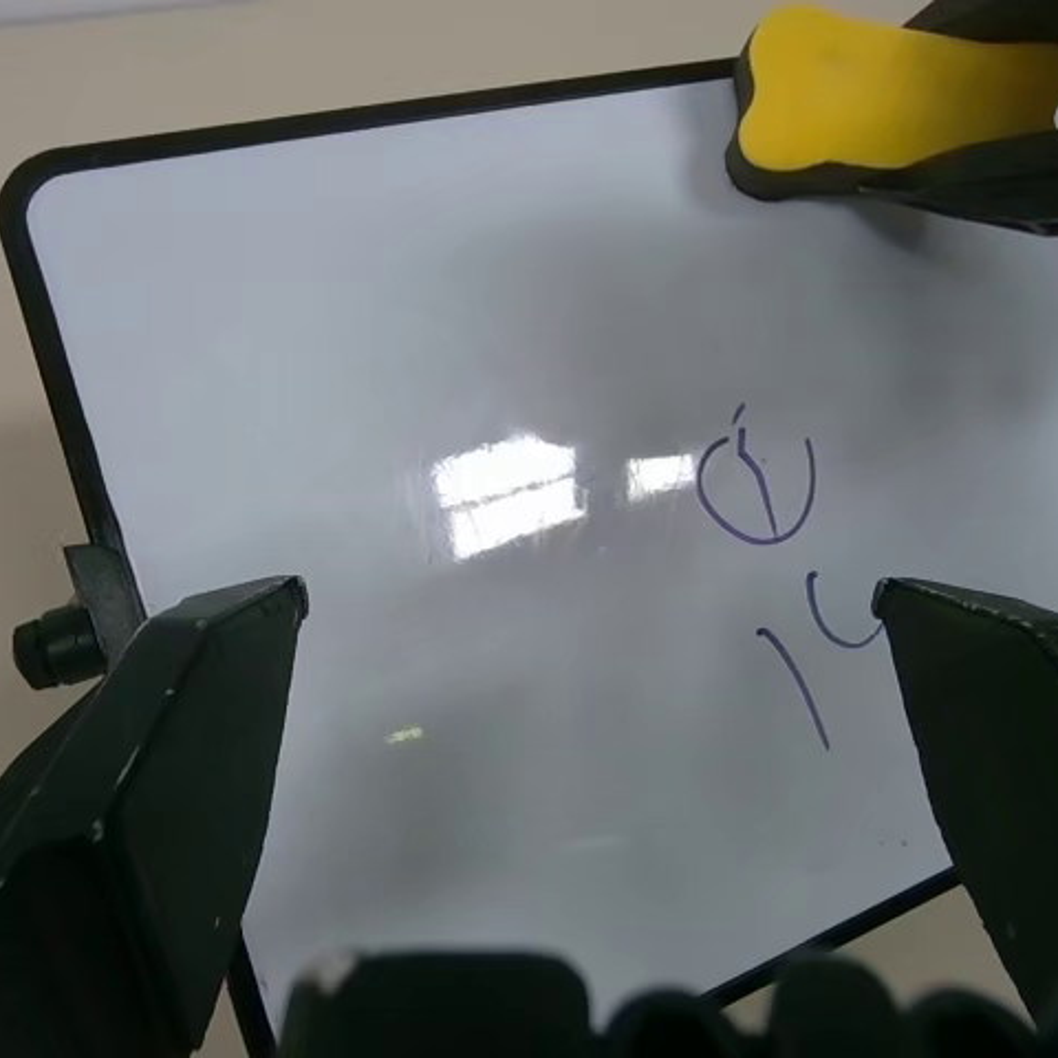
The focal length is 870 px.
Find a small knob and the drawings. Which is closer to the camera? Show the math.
Small knob: at (51, 644), depth ≈ 14.7 cm
Drawings: at (761, 481), depth ≈ 19.8 cm
Depths: 14.7 < 19.8
Closer: small knob
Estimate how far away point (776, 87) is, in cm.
18.3
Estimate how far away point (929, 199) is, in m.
0.180
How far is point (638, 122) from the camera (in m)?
0.191
